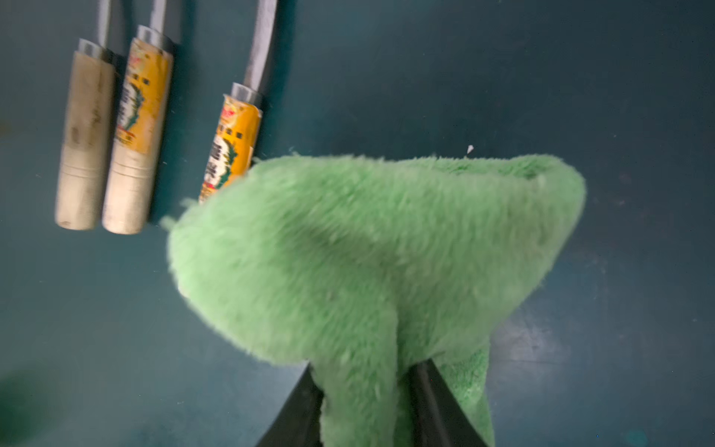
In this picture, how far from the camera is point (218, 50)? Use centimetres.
17.1

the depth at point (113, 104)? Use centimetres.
19.7

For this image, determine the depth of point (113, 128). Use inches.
8.0

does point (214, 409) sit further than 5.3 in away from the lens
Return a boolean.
True

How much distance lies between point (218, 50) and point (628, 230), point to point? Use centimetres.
25.7

